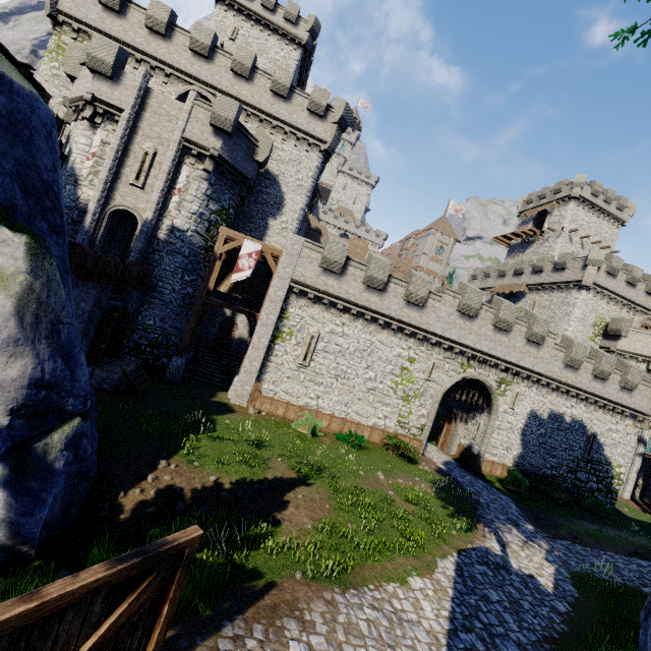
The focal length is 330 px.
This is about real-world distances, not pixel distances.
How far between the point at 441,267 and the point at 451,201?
600 inches

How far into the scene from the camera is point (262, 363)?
20.2 metres

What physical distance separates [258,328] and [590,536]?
70.1 ft

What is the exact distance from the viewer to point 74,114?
20.1m

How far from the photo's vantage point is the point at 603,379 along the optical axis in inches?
1012

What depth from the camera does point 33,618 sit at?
268 cm

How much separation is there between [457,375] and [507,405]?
16.4 ft

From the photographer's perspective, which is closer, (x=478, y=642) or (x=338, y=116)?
(x=478, y=642)

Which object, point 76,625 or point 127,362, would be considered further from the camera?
point 127,362

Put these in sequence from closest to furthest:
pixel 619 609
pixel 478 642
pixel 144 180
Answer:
pixel 478 642 < pixel 619 609 < pixel 144 180

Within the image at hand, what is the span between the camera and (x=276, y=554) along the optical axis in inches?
337

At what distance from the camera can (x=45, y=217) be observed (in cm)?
908

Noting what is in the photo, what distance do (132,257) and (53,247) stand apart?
1104 centimetres

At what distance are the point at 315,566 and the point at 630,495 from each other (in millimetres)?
40198

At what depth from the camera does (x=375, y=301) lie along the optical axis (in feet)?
69.2

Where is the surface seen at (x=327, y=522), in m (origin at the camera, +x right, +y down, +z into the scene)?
(0.05, 6.39, 10.57)

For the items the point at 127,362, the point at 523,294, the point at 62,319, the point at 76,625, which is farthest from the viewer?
the point at 523,294

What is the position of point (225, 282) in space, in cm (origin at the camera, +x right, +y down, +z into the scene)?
(-751, -324, 2439)

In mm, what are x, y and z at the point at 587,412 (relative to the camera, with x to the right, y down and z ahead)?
(21060, 6993, 26172)

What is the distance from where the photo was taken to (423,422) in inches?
901

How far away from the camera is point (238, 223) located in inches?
990

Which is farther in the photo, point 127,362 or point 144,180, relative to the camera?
point 144,180

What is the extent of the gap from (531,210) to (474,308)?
42.8m
